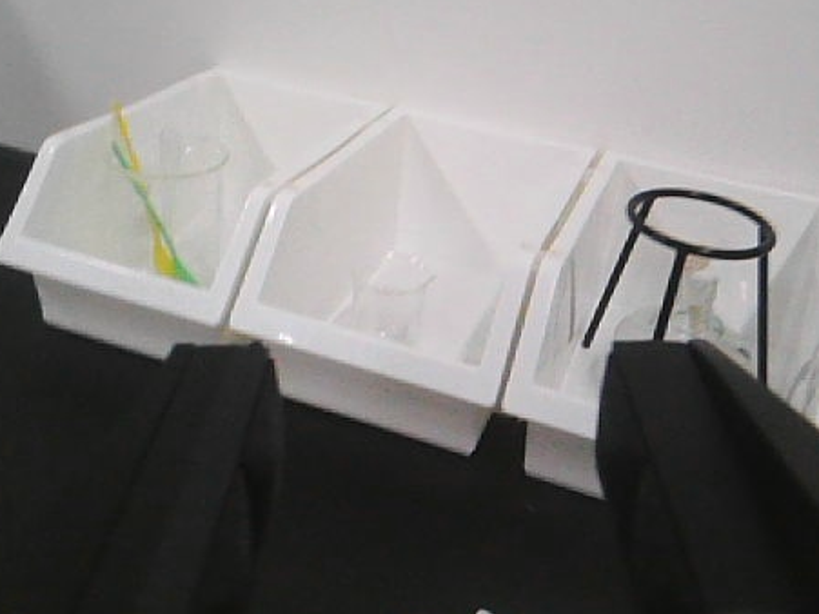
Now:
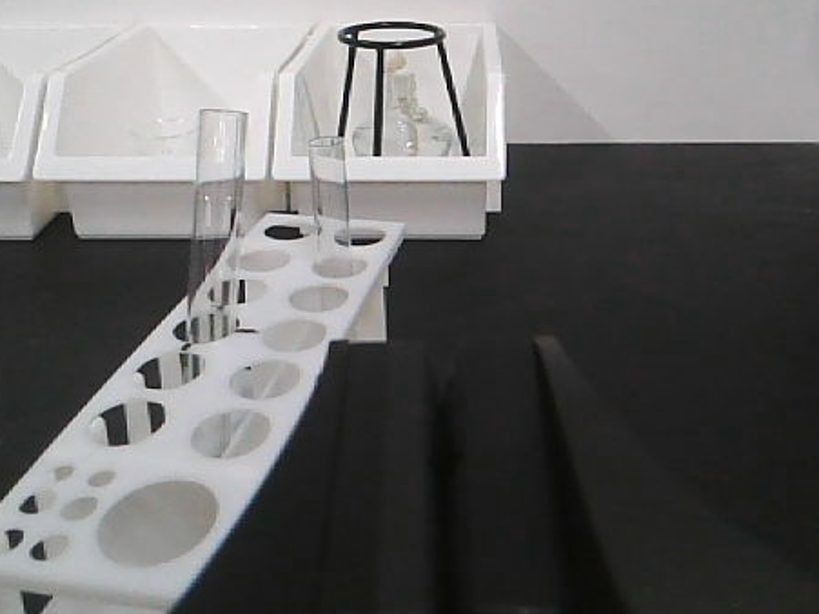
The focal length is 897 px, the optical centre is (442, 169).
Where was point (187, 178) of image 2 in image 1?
[397, 376]
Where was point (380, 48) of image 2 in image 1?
[681, 250]
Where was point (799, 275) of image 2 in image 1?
out of view
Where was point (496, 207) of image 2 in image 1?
hidden
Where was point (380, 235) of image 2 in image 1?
out of view
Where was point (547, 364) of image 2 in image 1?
on the gripper
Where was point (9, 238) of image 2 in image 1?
hidden
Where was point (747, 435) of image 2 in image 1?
out of view
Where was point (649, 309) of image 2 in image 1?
out of view
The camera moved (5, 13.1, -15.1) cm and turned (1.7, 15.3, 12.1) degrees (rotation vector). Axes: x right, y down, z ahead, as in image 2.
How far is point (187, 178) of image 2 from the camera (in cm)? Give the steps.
Match in image 1: (397, 376)
Lens distortion: small
With the camera's turn undone = (397, 376) rotated by (-1.7, -15.3, -12.1) degrees = (199, 445)
Parallax in y = 445 − 178 = 267 px
Pixels from centre = 445 − 169 = 276 px
Depth = (focal length × move down − pixels from centre × move ahead) ÷ parallax = (897 × 13.1 − 276 × (-15.1)) ÷ 267 = (11750.7 − (-4167.6)) ÷ 267 = 15918.3 ÷ 267 = 59.6 cm
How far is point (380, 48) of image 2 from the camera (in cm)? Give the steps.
Match in image 1: (681, 250)
Lens distortion: small
With the camera's turn undone = (681, 250) rotated by (-1.7, -15.3, -12.1) degrees = (452, 248)
Parallax in y = 248 − 48 = 200 px
Pixels from centre = 248 − 169 = 79 px
Depth = (focal length × move down − pixels from centre × move ahead) ÷ parallax = (897 × 13.1 − 79 × (-15.1)) ÷ 200 = (11750.7 − (-1192.9)) ÷ 200 = 12943.6 ÷ 200 = 64.7 cm
